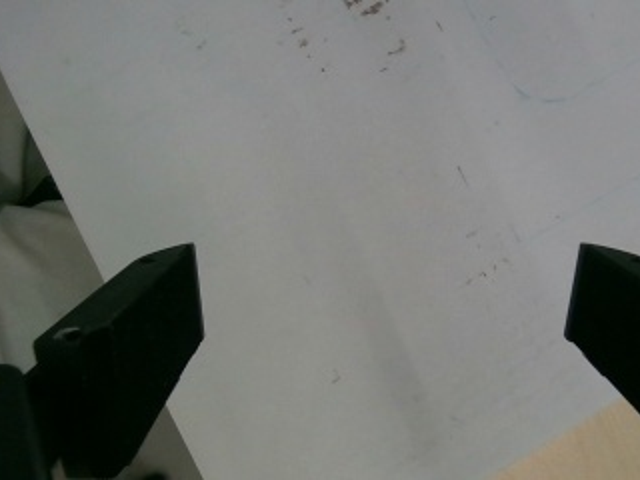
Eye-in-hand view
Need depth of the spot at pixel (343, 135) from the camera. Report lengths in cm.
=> about 28.8 cm
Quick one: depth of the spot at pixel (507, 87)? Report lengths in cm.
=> about 29.3 cm
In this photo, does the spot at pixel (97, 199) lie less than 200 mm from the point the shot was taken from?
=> no
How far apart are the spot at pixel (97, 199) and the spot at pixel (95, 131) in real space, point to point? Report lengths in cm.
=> about 4.5 cm
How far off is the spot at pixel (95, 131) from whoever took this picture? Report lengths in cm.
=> about 28.8 cm
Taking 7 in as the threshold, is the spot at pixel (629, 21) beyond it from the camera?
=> yes
